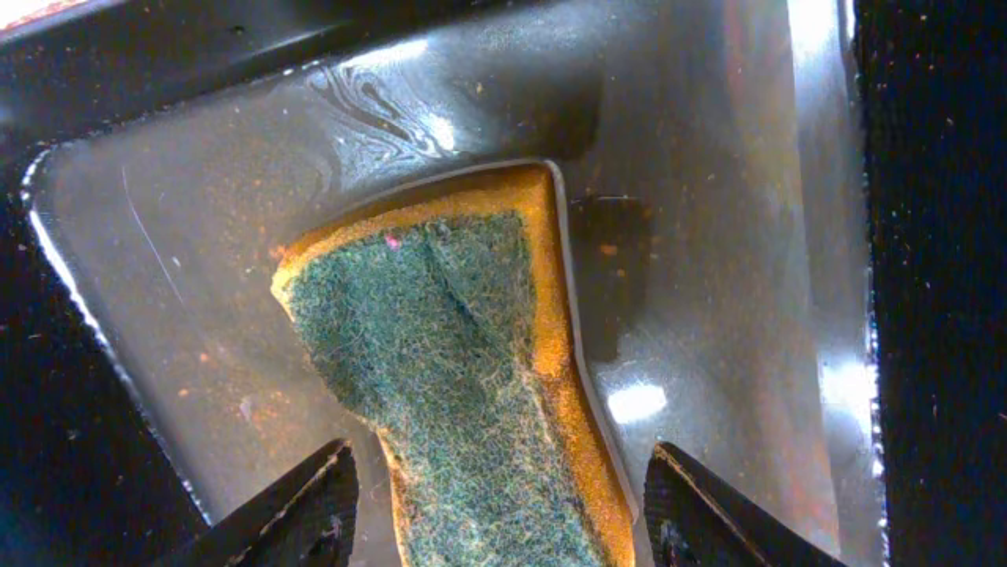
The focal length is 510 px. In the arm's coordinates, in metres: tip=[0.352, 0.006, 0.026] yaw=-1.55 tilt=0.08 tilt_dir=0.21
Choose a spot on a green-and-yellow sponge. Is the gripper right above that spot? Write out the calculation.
Green-and-yellow sponge: pixel (457, 363)
Going straight down, the gripper lands at: (498, 458)
Error right in the image ≈ -0.008 m
Error up in the image ≈ 0.020 m
Image right, in the arm's axes = (cos(yaw), sin(yaw)) = (cos(-1.55), sin(-1.55)) = (0.021, -1.000)
Image up, in the arm's axes = (-sin(yaw), cos(yaw)) = (1.000, 0.021)
Move = error right × image right + error up × image up = -0.008 × (0.021, -1.000) + 0.020 × (1.000, 0.021) = (0.020, 0.008) m
New position = tip + move = (0.352, 0.006) + (0.020, 0.008) = (0.372, 0.014) m
Length of the move = √(0.020² + 0.008²) = 0.022 m
Lined up (within 0.02 m)? 0.022 ≥ 0.02, so no
